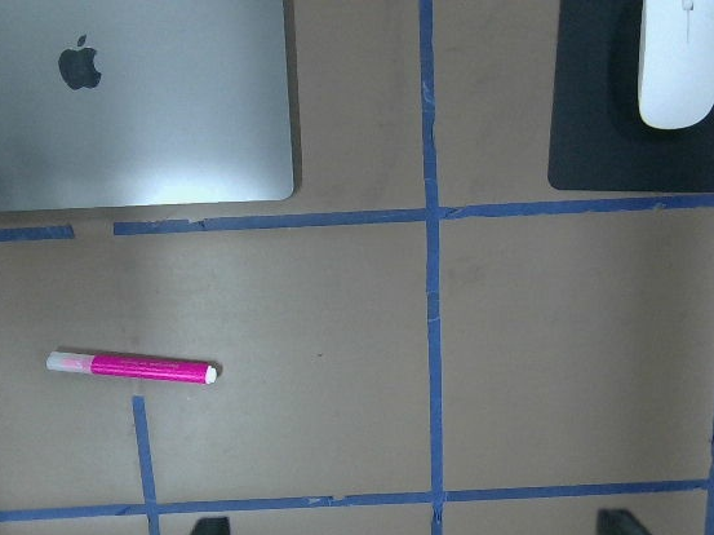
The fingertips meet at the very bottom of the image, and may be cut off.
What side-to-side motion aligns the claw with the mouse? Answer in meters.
Right by 0.210 metres

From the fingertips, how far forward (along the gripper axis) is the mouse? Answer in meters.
0.288 metres

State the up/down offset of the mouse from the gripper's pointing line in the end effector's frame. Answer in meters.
Up by 0.223 metres

